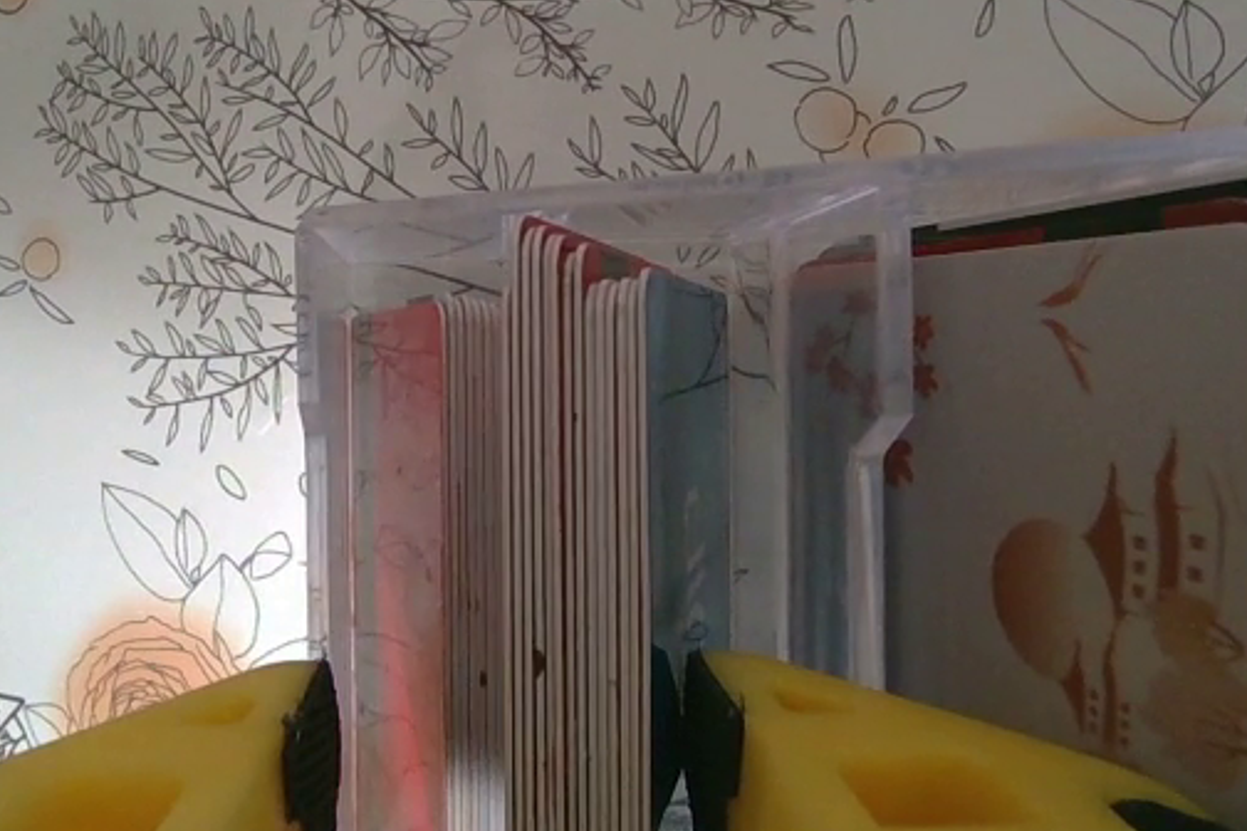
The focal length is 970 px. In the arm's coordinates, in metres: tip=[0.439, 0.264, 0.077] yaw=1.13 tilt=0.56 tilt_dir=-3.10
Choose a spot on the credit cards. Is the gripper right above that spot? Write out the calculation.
Credit cards: pixel (555, 557)
Going straight down, the gripper lands at: (511, 701)
Error right in the picture ≈ 0.007 m
Error up in the picture ≈ 0.015 m
Picture right, in the arm's axes = (cos(yaw), sin(yaw)) = (cos(1.13), sin(1.13)) = (0.427, 0.904)
Picture up, in the arm's axes = (-sin(yaw), cos(yaw)) = (-0.904, 0.427)
Move = error right × picture right + error up × picture up = 0.007 × (0.427, 0.904) + 0.015 × (-0.904, 0.427) = (-0.011, 0.013) m
Target = tip + move = (0.439, 0.264) + (-0.011, 0.013) = (0.428, 0.277) m
Distance to move = √((-0.011)² + 0.013²) = 0.017 m
Lined up (within 0.02 m)? 0.017 < 0.02, so yes
